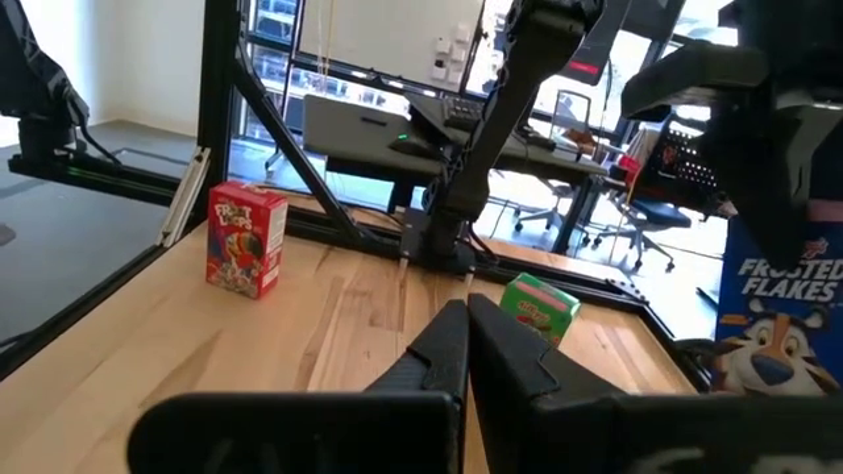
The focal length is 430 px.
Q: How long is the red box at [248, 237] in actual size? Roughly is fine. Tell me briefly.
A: Best guess, 5 in.
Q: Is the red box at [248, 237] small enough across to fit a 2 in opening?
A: no
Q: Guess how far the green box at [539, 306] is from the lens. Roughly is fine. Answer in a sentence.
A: I'd say 17 in.
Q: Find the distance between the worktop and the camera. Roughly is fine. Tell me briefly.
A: Somewhere near 18 in.
